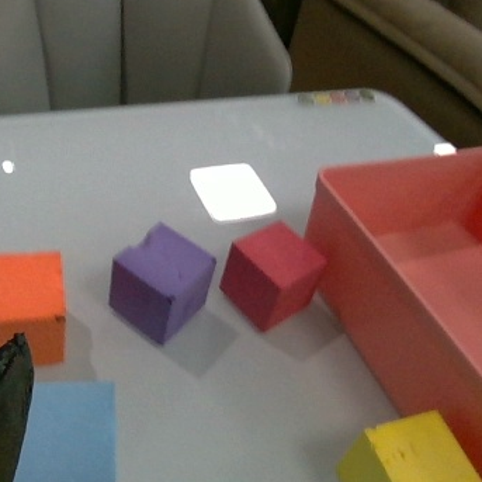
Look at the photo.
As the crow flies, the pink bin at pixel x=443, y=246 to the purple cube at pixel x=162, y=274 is 337 mm.
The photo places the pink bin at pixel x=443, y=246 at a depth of 596 mm.
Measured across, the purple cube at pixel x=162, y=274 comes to 83 mm.
